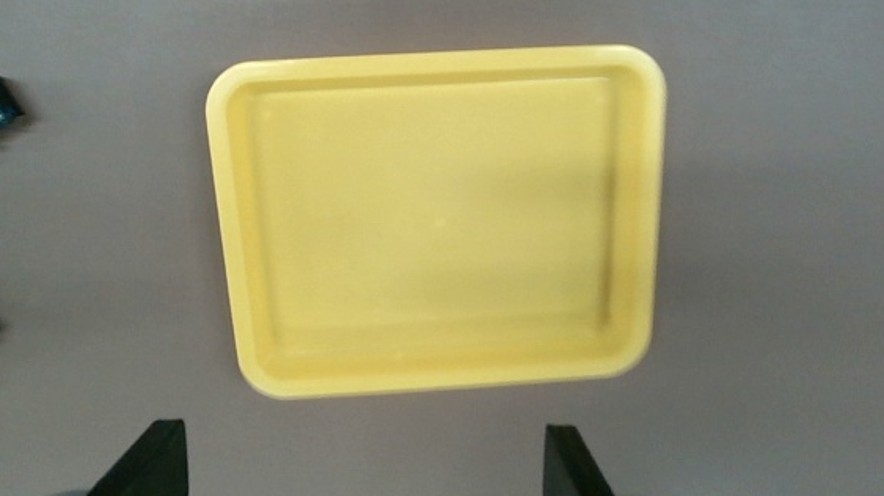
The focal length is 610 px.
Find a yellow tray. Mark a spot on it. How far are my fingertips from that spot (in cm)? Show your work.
Where the fingertips would meet: at (372, 437), depth ≈ 16.4 cm
Yellow tray: at (244, 363), depth ≈ 48.3 cm
Ahead = object depth − fingertip depth = 48.3 − 16.4 = 31.9 cm
Right of the fingertips ≈ -12.3 cm
Down from the fingertips ≈ 5.8 cm
Total distance = √(ahead² + right² + down²) = √(31.9² + (-12.3)² + 5.8²) = 34.7 cm
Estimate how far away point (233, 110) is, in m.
0.44
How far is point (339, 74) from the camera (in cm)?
43.2
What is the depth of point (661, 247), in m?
0.50
